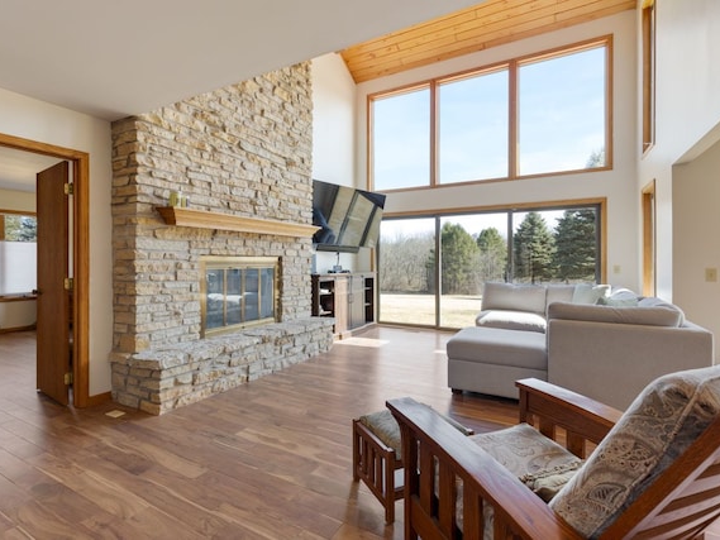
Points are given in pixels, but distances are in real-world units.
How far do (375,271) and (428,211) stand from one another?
1.42 metres

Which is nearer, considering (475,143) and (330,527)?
(330,527)

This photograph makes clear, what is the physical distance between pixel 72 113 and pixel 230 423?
265 cm

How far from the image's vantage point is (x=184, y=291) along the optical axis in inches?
135

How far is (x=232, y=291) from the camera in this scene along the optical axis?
402 cm

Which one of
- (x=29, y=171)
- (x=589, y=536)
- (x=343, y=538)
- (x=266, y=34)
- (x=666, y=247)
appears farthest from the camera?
(x=29, y=171)

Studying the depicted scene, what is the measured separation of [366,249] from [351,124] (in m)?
2.35

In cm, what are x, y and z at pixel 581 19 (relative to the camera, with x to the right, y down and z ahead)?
(313, -355, 542)

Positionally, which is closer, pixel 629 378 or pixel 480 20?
pixel 629 378

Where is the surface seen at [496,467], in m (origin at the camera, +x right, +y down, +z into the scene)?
(0.37, 0.53, 1.03)

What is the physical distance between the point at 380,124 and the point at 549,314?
5317mm

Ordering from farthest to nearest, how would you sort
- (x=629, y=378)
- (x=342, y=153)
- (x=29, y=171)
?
1. (x=342, y=153)
2. (x=29, y=171)
3. (x=629, y=378)

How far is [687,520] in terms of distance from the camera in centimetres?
87

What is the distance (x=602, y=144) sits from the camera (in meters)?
5.43

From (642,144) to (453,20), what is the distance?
3.28 m

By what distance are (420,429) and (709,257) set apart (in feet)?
12.7

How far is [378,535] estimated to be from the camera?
162 cm

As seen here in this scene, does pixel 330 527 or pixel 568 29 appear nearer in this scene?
pixel 330 527

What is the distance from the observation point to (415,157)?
6.74 metres

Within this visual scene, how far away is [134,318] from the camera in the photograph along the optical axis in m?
3.05

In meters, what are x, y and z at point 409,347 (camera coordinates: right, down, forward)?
(0.65, 1.02, 5.06)

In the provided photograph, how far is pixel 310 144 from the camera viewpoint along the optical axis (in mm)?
5202

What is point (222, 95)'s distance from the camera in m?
3.82
